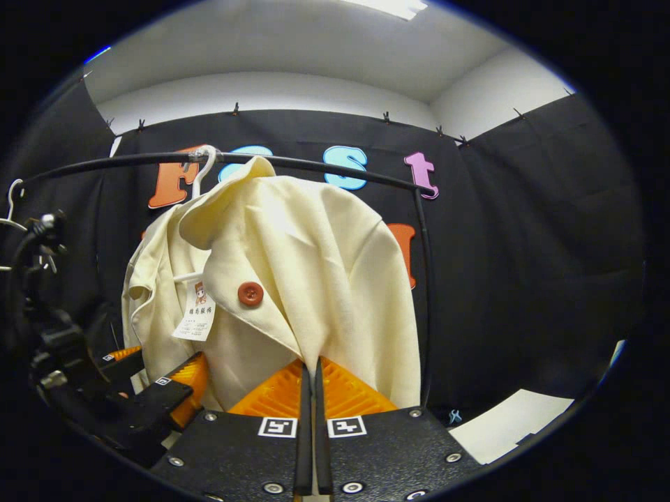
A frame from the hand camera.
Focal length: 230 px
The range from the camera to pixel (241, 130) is 85.5 cm.
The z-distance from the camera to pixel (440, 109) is 198.4 cm.
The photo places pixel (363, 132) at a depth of 102.1 cm.
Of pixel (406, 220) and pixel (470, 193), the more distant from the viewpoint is pixel (470, 193).
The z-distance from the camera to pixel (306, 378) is 10.7 cm.
